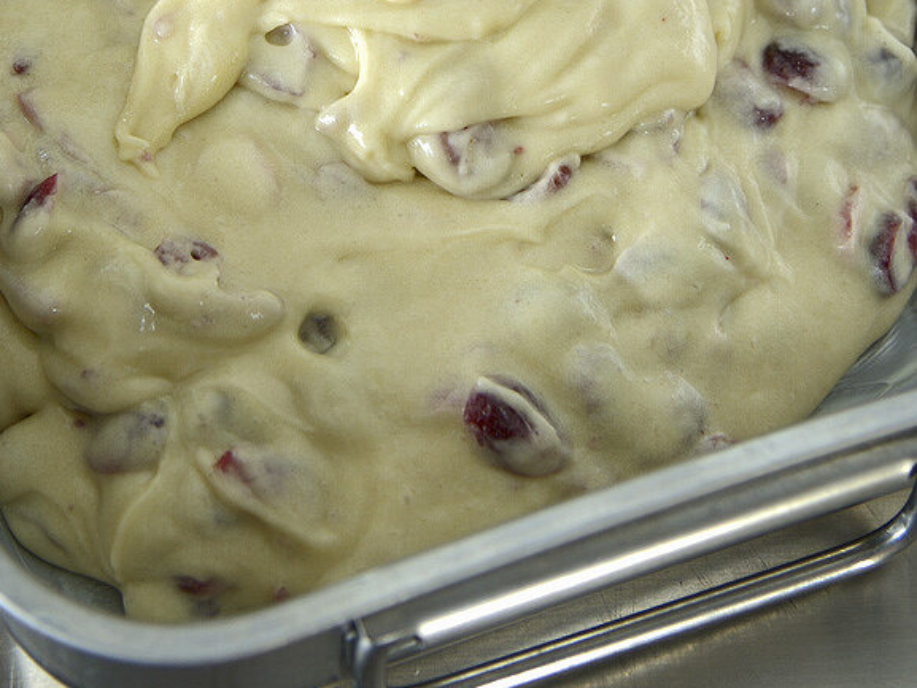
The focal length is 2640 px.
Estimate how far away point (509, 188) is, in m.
0.403
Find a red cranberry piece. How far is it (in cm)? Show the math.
Location: (514, 428)
Edges: (474, 386), (557, 471)
Apparent size = sqrt((557 - 474)^2 + (471 - 386)^2) = 119 px
Physical size: about 1.7 cm
Distance from the camera = focal length * physical size / apparent size = 2640 * 1.7 / 119 = 37.7 cm
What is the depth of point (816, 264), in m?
0.404
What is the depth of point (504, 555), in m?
0.341
